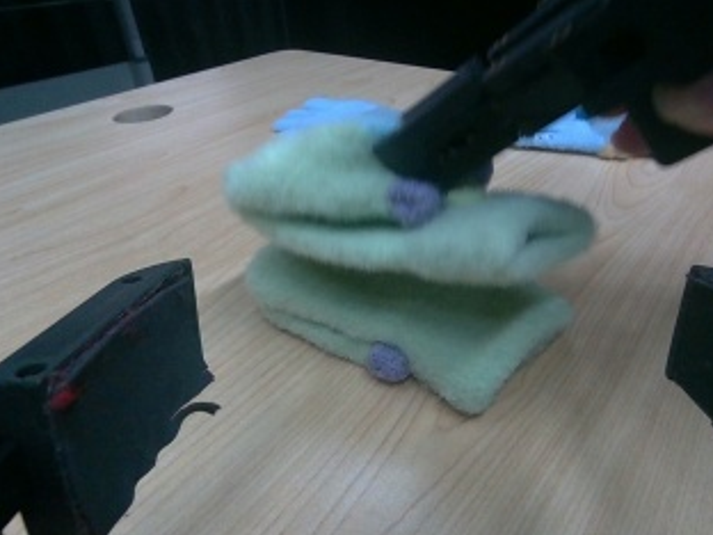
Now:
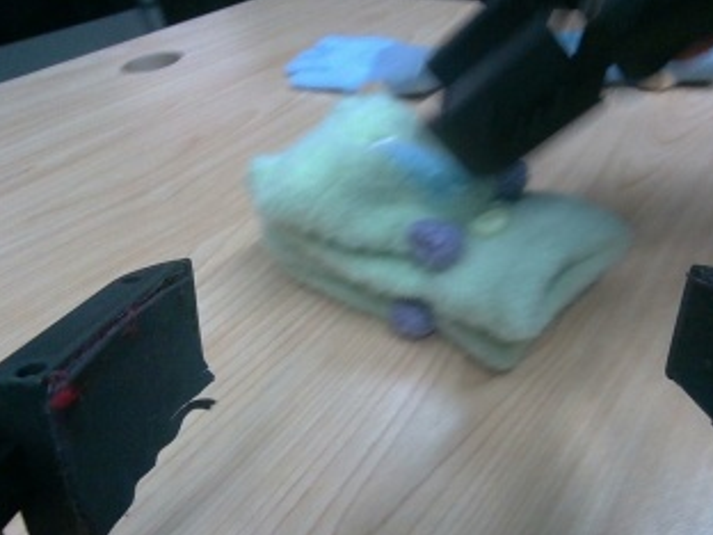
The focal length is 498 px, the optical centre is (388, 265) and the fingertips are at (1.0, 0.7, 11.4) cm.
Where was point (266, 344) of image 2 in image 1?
[247, 386]
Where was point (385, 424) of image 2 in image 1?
[361, 465]
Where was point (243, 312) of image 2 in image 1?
[225, 355]
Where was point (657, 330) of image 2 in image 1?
[618, 381]
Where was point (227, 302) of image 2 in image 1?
[210, 345]
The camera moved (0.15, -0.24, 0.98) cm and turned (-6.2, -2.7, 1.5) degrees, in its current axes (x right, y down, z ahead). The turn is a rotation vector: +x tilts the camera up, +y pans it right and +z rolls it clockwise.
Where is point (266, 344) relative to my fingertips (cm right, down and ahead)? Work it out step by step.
In image 1: (247, 386)
Lens distortion: small, but there's too little parallax to triangulate reliably
Depth ≈ 16.9 cm
Right of the camera = (x - centre x) · depth / focal length = (266 - 388) · 16.9 / 498 = -4.1 cm
Down from the camera = (y - centre y) · depth / focal length = (344 - 265) · 16.9 / 498 = 2.7 cm
From the fingertips = (right, down, depth) - fingertips = (-4.1, 2.7, 16.9) - (1.0, 0.7, 11.4) = (-5.1, 2.0, 5.5) cm
Is that point where the fingertips would close? no
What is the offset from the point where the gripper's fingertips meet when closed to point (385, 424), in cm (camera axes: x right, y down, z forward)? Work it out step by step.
In image 1: (361, 465)
Lens distortion: small
Without the rotation = (361, 465) rotated by (6.2, 2.7, -1.5) degrees = (389, 405)
Disparity in y = 405 - 424 = -19 px
Pixels from centre = 405 - 265 = 140 px
Depth = (focal length · move down - pixels from centre · move ahead) / disparity = (498 · (-0.24) - 140 · 0.98) / (-19) = (-119.52 - 137.2) / (-19) = -256.72 / (-19) = 13.5 cm
Right of the camera = (x - centre x) · depth / focal length = (385 - 388) · 13.5 / 498 = -0.1 cm
Down from the camera = (y - centre y) · depth / focal length = (424 - 265) · 13.5 / 498 = 4.3 cm
From the fingertips = (right, down, depth) - fingertips = (-0.1, 4.3, 13.5) - (1.0, 0.7, 11.4) = (-1.1, 3.6, 2.1) cm
Is that point where the fingertips would close? no
